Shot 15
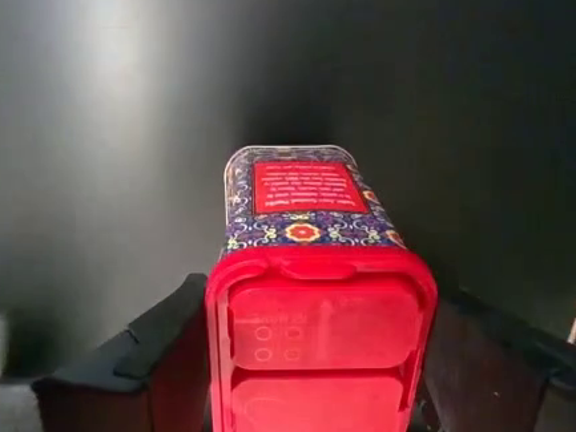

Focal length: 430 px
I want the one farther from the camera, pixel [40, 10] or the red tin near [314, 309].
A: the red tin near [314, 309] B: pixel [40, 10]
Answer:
B
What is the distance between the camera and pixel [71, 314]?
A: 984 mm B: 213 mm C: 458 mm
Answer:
B
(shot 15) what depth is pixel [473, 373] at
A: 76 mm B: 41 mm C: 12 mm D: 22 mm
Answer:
A
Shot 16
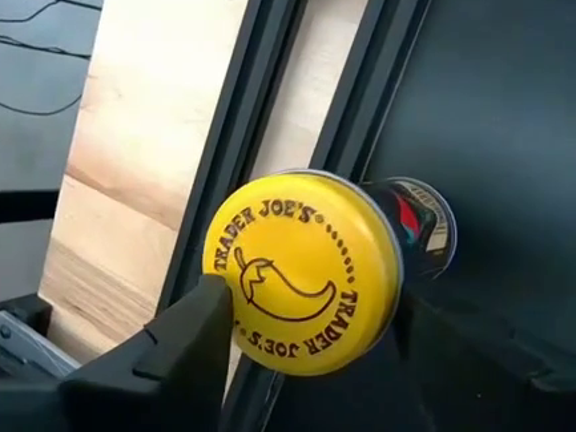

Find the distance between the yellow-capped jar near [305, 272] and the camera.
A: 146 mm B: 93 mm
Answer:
B
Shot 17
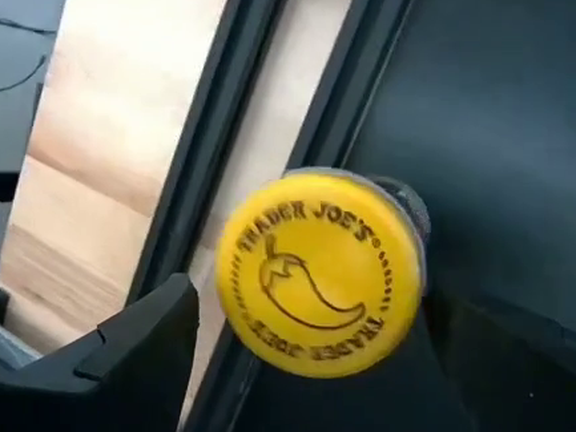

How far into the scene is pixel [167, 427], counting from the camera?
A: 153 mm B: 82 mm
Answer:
B
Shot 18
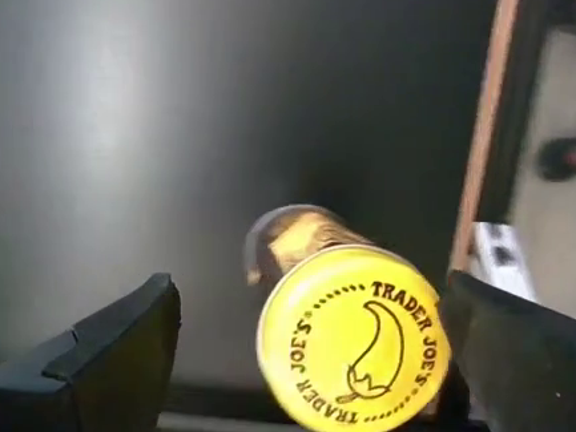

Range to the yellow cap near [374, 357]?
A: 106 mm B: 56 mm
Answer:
A
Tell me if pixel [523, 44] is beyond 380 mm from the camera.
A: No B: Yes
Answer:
A
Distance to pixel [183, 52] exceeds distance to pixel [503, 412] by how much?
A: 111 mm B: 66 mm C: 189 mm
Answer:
A
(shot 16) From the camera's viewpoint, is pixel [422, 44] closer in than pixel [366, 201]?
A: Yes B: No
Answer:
B
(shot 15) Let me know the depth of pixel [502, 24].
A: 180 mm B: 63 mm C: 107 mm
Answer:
A
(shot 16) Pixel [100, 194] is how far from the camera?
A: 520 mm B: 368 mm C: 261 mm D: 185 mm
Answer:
C
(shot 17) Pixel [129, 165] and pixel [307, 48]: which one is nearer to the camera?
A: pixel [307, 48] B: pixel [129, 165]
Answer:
A
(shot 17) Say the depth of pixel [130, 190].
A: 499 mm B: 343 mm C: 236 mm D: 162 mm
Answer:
C
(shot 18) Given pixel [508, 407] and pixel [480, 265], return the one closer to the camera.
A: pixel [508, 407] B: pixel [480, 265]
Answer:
A
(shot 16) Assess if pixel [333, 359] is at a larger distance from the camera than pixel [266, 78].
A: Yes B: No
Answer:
B
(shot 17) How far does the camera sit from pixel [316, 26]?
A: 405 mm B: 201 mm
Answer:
B
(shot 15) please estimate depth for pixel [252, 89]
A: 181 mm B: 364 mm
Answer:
A
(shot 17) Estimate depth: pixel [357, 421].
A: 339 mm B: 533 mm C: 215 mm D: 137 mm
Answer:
C
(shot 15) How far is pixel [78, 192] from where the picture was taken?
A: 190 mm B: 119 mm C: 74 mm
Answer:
A
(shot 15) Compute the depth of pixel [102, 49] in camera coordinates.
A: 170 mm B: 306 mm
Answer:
A
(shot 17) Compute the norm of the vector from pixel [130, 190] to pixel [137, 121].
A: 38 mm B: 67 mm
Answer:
A
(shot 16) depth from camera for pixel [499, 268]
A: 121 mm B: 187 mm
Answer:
B
